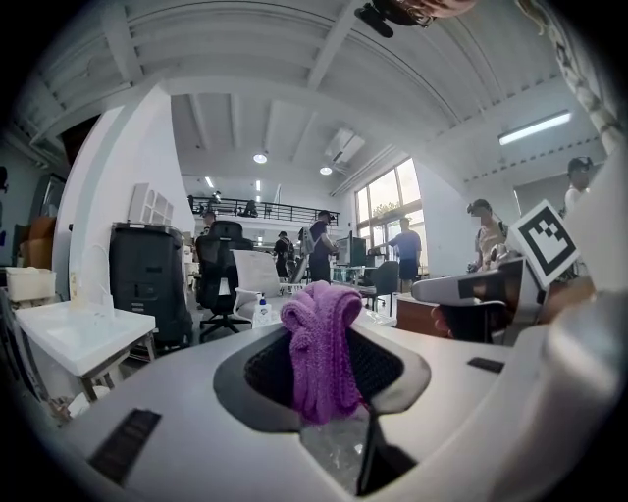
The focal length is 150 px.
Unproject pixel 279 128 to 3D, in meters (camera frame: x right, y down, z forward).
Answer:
(-1.390, -4.586, 4.602)

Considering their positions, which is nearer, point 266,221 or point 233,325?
point 233,325

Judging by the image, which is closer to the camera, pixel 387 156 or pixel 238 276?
pixel 238 276

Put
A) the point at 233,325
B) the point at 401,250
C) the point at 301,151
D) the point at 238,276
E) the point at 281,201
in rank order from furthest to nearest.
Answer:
1. the point at 281,201
2. the point at 301,151
3. the point at 401,250
4. the point at 233,325
5. the point at 238,276

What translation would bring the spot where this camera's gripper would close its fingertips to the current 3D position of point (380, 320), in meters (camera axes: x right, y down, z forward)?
(0.340, 0.328, 0.613)

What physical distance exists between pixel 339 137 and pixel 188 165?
19.570ft

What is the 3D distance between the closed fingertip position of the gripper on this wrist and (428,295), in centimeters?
12.7

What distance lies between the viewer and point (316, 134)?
4909 mm

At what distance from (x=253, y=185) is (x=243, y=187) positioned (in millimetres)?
471

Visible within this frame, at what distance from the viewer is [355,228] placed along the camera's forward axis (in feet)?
21.60

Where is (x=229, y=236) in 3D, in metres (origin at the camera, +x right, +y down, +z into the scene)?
(-0.755, -0.115, 1.181)

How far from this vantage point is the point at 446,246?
3.01m

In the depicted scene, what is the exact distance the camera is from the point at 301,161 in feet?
20.31

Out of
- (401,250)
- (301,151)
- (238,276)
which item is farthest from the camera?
(301,151)

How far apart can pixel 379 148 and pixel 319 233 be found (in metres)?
4.61

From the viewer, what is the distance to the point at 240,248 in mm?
1260

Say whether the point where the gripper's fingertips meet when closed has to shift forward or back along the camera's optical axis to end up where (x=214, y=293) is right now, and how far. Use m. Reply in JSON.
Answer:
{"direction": "forward", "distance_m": 1.020}

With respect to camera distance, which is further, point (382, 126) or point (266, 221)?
point (266, 221)

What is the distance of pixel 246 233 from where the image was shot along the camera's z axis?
6.03 metres

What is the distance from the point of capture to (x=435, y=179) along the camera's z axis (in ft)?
10.34

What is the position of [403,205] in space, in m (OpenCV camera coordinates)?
(2.948, -1.501, 4.453)

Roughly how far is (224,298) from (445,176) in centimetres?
383.2

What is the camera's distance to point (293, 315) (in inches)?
3.31

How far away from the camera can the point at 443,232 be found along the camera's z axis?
310.9 centimetres

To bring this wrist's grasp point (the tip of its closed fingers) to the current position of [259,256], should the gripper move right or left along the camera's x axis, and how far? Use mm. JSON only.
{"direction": "left", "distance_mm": 546}

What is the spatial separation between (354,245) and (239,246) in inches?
56.20

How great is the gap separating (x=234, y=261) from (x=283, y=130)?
587.5 centimetres
